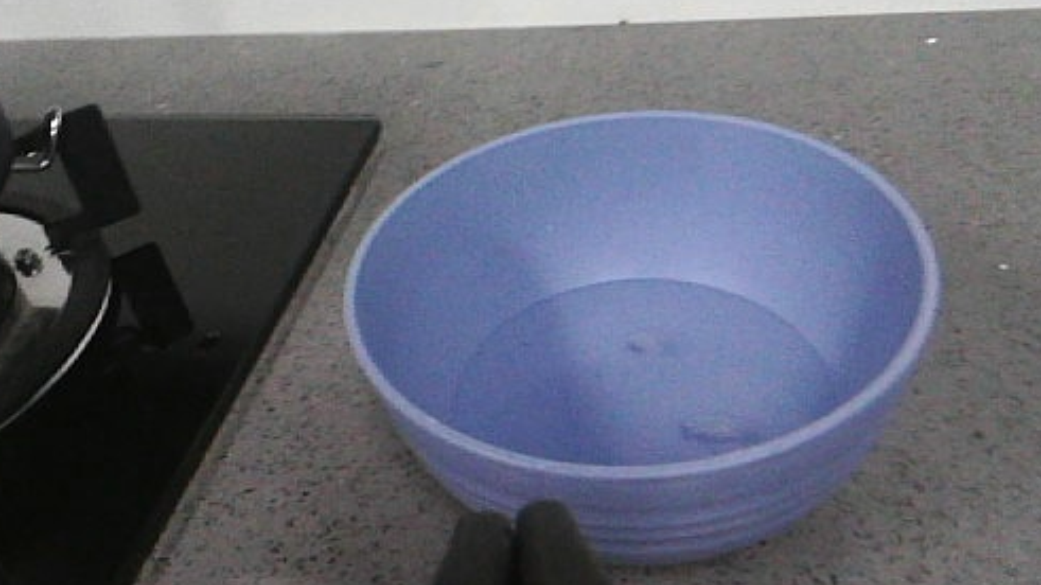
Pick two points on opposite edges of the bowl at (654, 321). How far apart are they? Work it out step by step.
Real span ≈ 14.4 cm
Edge pixels: (373, 222), (888, 415)
Span in pixels = √((888 - 373)² + (415 - 222)²) = 550 px
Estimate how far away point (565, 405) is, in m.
0.312
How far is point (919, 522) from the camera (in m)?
0.279
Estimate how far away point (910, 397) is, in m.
0.315
